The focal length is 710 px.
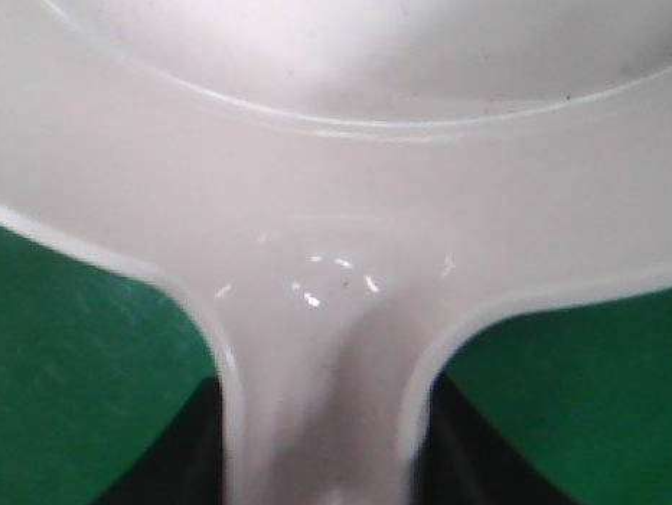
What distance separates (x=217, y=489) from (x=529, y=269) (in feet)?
0.176

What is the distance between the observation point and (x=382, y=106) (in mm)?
131

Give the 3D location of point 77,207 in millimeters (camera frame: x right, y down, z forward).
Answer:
(-39, -7, 108)

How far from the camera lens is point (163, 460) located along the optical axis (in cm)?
8.7

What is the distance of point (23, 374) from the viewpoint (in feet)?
0.693

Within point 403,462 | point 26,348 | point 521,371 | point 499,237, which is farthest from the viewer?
point 26,348

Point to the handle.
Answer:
(319, 478)

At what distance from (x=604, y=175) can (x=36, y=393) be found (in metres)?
0.174

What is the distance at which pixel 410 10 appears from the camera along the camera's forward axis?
4.64 inches

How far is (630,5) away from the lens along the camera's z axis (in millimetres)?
113

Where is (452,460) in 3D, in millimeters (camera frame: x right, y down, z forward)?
(14, 25, 87)

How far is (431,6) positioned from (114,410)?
0.150 meters

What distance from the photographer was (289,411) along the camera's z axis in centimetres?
10.1

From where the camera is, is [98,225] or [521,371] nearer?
[98,225]

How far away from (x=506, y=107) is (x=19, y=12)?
0.084m

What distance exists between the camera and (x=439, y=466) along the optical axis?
3.47 inches

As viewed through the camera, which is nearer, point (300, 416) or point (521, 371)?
point (300, 416)

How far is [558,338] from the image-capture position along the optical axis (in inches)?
7.13
